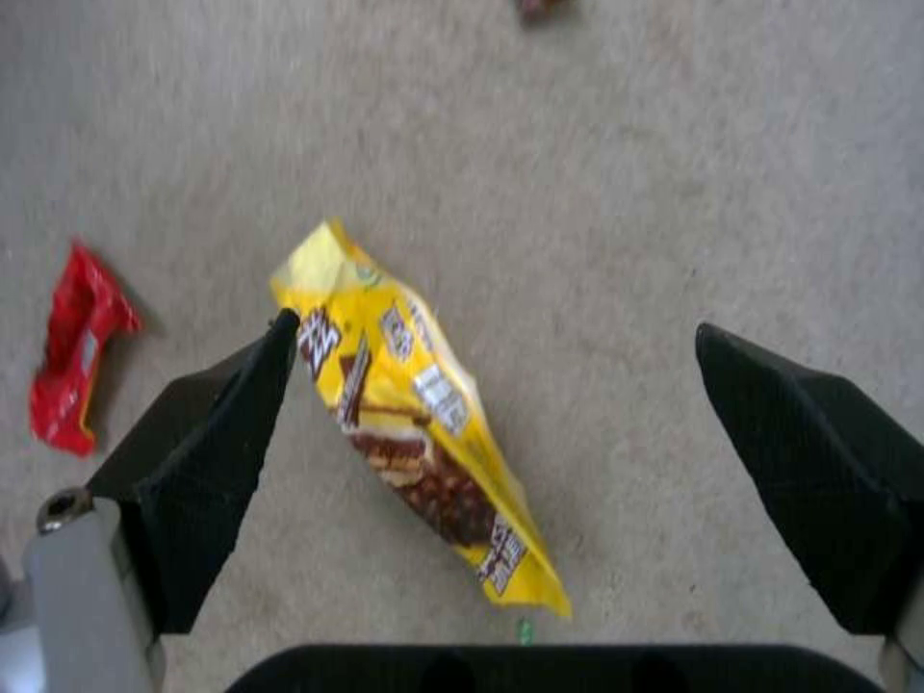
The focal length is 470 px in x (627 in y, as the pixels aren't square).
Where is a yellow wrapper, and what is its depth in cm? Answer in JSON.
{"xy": [414, 423], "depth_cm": 23.7}
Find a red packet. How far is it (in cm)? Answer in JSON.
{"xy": [78, 346], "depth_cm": 20.2}
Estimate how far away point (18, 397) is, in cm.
19.6
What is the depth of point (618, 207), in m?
0.286
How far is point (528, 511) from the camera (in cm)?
25.3
